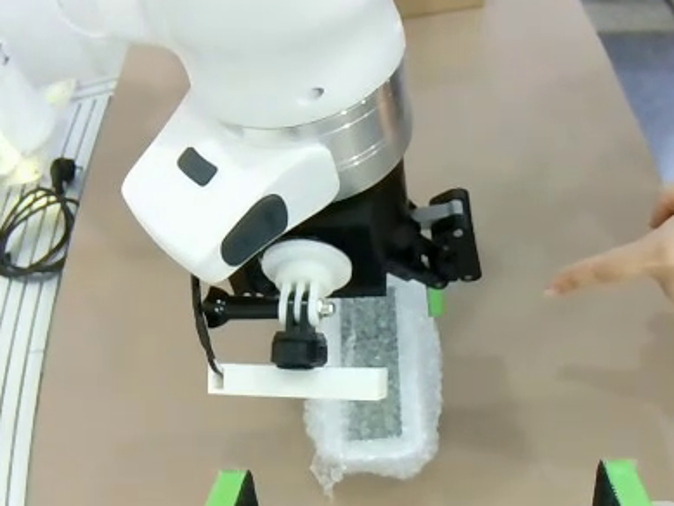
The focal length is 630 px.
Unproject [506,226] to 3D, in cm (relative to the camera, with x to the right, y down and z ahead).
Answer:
(14.8, -2.5, 54.2)

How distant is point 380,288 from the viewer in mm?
298

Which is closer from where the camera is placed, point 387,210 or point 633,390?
point 387,210

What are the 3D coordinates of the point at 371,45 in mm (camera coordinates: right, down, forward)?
(11, -72, 212)

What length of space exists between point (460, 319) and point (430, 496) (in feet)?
0.48

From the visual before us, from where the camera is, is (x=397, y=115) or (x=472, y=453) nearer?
(x=397, y=115)

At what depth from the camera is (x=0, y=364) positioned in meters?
0.73

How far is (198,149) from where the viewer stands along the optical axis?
248 millimetres

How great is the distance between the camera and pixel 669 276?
0.32m

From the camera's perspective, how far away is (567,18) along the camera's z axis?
2.303ft

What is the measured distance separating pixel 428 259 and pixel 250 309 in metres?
0.13

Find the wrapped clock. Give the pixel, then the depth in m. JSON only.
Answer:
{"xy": [376, 392], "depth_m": 0.255}

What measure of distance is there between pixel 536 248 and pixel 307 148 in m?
0.34

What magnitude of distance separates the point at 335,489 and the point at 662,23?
2.29 metres

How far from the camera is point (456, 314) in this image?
50.3 cm

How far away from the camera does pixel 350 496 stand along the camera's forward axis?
0.43m

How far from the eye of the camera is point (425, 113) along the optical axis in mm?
639

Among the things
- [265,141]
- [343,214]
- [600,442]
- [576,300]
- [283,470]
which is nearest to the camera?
[265,141]
